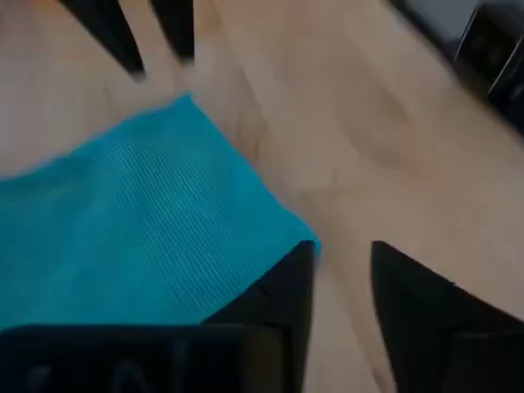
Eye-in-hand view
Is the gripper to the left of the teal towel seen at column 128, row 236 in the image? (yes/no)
no
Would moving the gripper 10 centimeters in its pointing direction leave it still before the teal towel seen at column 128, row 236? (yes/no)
no
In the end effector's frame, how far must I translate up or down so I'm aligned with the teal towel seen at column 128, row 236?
3.0 centimeters down
